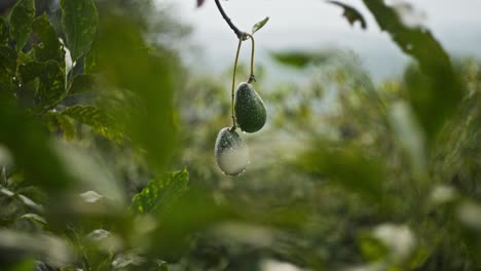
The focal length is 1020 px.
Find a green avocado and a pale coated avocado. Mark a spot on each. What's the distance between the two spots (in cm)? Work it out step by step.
Green avocado: pixel (249, 109), depth ≈ 188.6 cm
Pale coated avocado: pixel (231, 152), depth ≈ 172.0 cm
Offset across the image ≈ 8.3 cm
Depth offset = 188.6 - 172.0 = 16.6 cm
Distance = √(offset across the image² + depth offset²) = √(8.3² + 16.6²) = 18.6 cm
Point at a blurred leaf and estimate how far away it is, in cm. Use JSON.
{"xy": [140, 87], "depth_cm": 96.0}
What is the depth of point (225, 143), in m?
1.733
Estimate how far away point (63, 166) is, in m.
0.953
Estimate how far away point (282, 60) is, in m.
1.111
